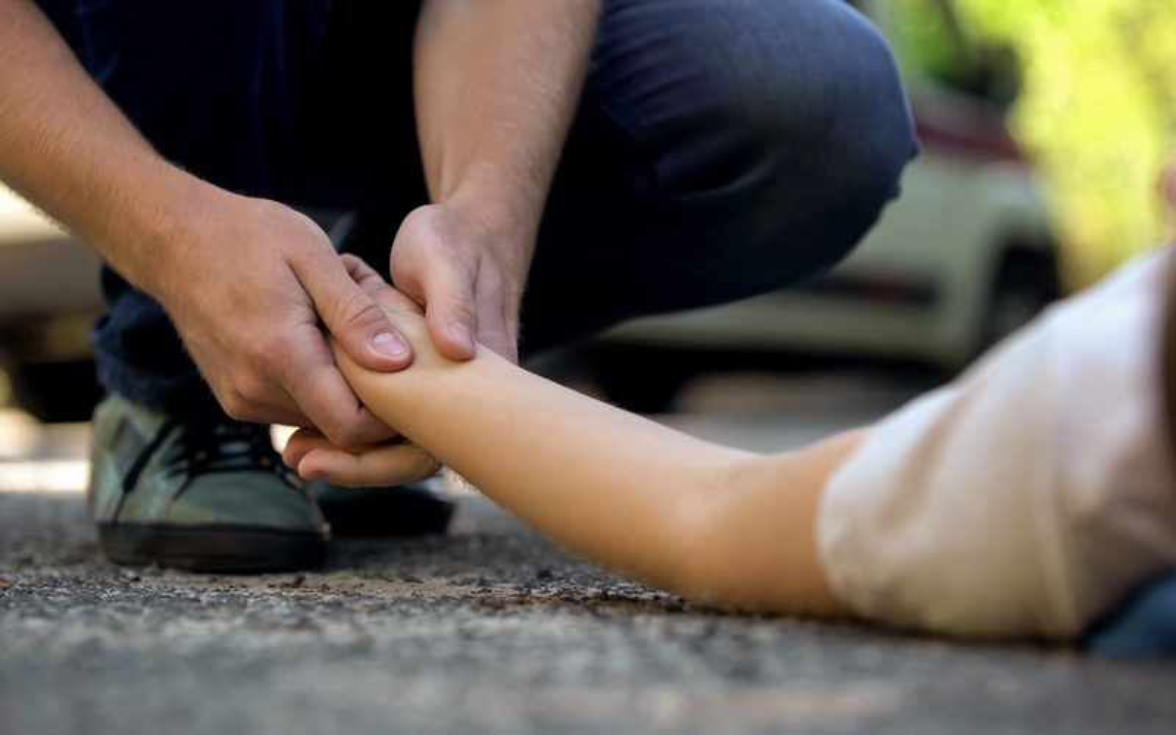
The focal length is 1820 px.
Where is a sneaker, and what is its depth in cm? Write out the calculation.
Pixel: (197, 494)
Edge pixels: (91, 456), (327, 541)
Apparent size = √((327 - 91)² + (541 - 456)²) = 251 px
Actual size ≈ 13.5 cm
Depth = focal length · actual size / apparent size = 1820 · 13.5 / 251 = 97.9 cm
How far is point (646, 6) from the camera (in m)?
1.115
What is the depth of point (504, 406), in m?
0.815
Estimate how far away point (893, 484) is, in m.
0.682
